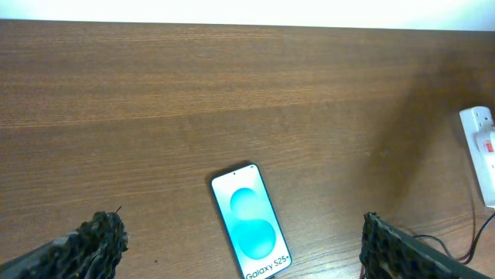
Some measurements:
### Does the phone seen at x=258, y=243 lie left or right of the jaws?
Right

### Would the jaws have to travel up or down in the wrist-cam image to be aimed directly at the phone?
Down

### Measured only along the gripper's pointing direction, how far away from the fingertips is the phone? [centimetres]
18.3 centimetres

